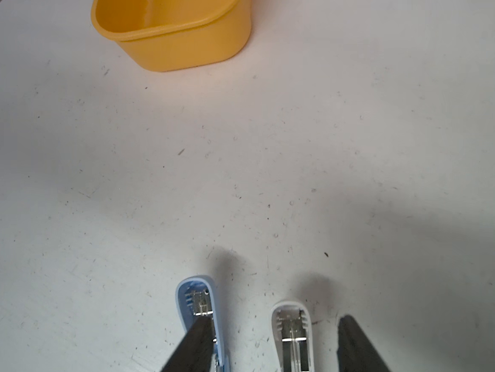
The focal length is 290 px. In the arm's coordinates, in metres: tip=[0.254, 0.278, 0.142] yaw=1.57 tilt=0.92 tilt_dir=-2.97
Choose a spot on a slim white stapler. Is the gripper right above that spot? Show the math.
Slim white stapler: pixel (293, 339)
Spot straight below the gripper: (308, 316)
Error right in the picture ≈ -0.011 m
Error up in the picture ≈ -0.013 m
Picture right, in the arm's axes = (cos(yaw), sin(yaw)) = (cos(1.57), sin(1.57)) = (0.001, 1.000)
Picture up, in the arm's axes = (-sin(yaw), cos(yaw)) = (-1.000, 0.001)
Move = error right × picture right + error up × picture up = -0.011 × (0.001, 1.000) + (-0.013) × (-1.000, 0.001) = (0.013, -0.011) m
Goal = tip + move = (0.254, 0.278) + (0.013, -0.011) = (0.267, 0.267) m
Distance to move = √(0.013² + (-0.011)²) = 0.017 m
Lined up (within 0.02 m)? 0.017 < 0.02, so yes
